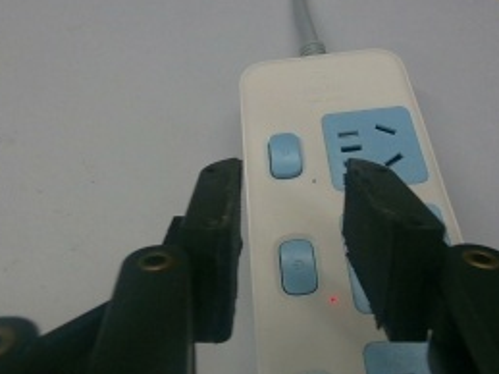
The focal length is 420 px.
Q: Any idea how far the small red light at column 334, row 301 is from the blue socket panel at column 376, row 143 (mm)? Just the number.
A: 61
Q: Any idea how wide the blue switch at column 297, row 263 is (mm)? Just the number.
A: 11
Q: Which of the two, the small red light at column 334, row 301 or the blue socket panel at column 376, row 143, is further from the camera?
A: blue socket panel
